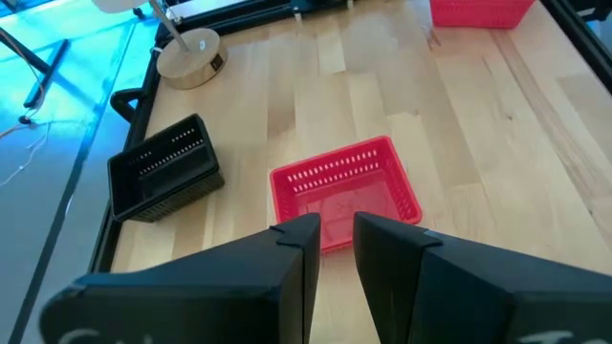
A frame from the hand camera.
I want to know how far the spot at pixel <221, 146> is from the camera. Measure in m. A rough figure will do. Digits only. 0.51
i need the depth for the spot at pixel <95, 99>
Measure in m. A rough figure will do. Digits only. 2.28
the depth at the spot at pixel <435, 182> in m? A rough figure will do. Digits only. 0.39
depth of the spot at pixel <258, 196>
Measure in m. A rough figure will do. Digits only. 0.45
